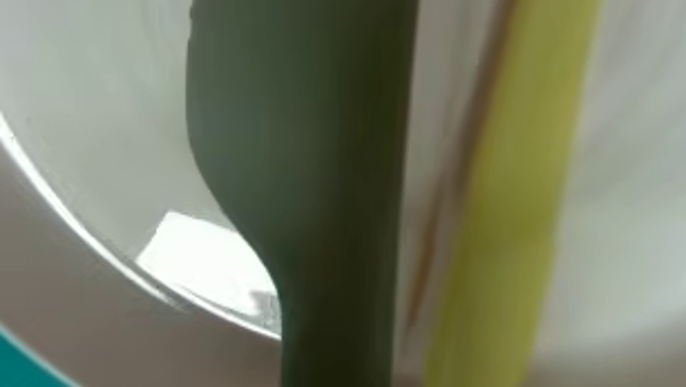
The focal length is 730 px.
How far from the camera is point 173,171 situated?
5.15 inches

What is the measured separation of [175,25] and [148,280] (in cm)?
4.9

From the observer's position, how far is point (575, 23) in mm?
115

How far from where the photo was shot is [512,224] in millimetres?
126

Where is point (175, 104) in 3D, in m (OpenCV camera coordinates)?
(-0.029, -0.015, 0.126)

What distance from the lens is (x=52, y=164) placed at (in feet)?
0.430

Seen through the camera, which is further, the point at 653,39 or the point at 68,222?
the point at 68,222

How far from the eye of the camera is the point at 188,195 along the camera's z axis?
5.21 inches

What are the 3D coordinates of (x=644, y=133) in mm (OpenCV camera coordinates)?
(49, -10, 119)

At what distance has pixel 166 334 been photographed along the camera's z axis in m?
0.139

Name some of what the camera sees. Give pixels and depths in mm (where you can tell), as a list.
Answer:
- yellow fork [537,150]: 122 mm
- white plastic knife [316,150]

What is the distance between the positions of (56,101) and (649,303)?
110mm

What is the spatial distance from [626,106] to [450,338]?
1.99 inches

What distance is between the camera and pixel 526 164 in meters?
0.123

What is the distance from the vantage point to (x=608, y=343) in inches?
5.19

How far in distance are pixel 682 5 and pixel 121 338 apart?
0.111 metres
